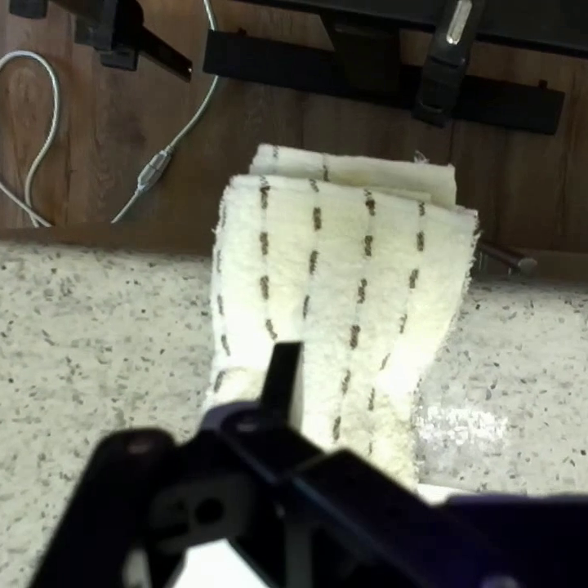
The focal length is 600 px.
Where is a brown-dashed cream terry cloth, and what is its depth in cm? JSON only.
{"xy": [346, 246], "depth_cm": 23.2}
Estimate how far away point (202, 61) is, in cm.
111.3
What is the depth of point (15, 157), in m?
1.18
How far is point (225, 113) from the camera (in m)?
1.12
